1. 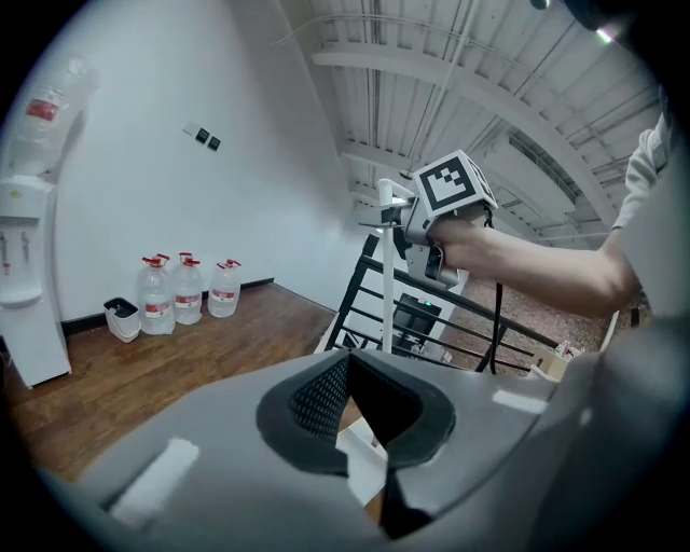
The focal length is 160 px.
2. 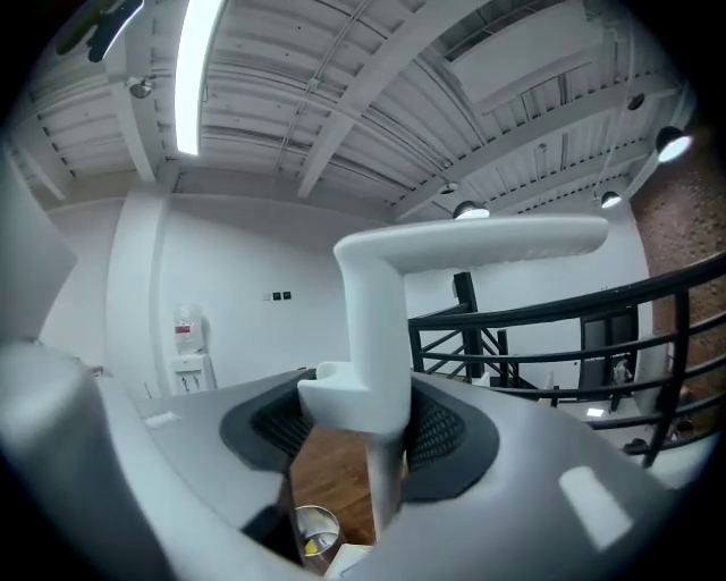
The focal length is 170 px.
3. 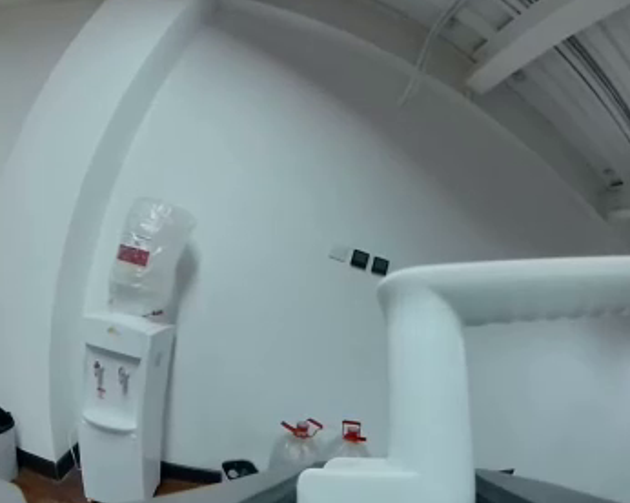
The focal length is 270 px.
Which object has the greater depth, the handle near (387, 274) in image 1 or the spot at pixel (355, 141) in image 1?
The spot at pixel (355, 141) in image 1
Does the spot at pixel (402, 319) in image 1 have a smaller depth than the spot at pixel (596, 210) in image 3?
No
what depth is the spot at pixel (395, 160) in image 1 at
2.58m
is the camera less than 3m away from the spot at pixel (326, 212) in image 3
Yes
